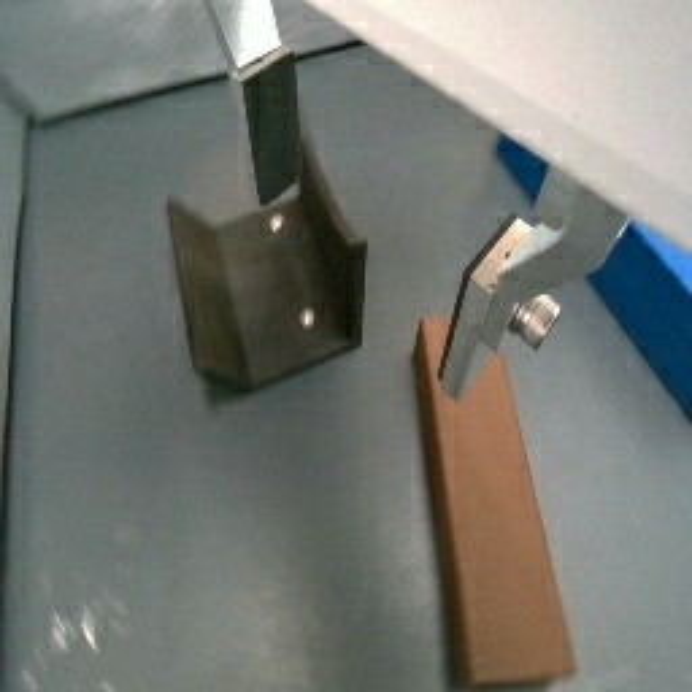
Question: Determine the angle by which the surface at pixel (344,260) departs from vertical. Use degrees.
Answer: 1°.

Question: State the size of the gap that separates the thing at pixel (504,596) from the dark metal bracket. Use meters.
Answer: 0.034 m.

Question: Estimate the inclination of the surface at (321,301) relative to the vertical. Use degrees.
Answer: 90°.

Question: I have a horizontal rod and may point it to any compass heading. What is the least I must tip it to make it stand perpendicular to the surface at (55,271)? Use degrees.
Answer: 90°.

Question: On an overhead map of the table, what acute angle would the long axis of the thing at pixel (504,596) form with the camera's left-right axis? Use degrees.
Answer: 87°.

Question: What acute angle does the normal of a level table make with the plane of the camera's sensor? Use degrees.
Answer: 55°.

